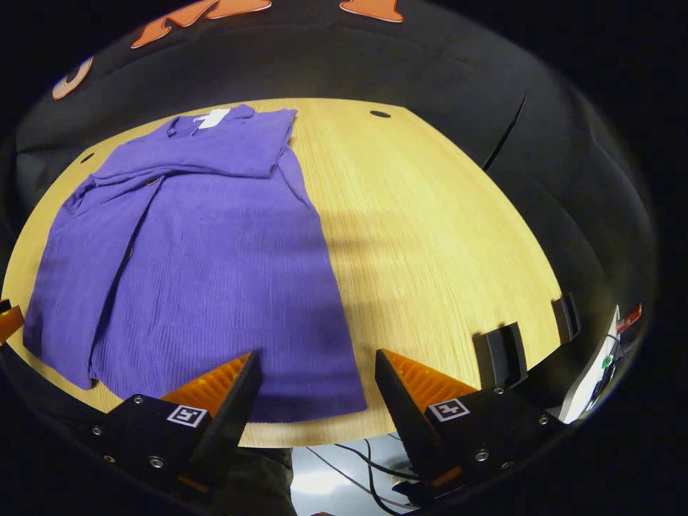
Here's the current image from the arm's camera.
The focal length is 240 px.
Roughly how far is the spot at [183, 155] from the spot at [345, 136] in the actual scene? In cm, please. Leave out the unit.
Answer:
27.3
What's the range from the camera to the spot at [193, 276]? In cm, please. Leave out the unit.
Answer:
15.8
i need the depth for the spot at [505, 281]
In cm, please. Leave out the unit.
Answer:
24.3
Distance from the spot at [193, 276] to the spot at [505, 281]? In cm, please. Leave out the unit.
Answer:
34.5
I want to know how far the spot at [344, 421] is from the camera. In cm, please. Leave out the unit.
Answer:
13.2
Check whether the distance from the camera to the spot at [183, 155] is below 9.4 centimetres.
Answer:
no
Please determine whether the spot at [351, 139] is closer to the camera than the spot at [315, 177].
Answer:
no
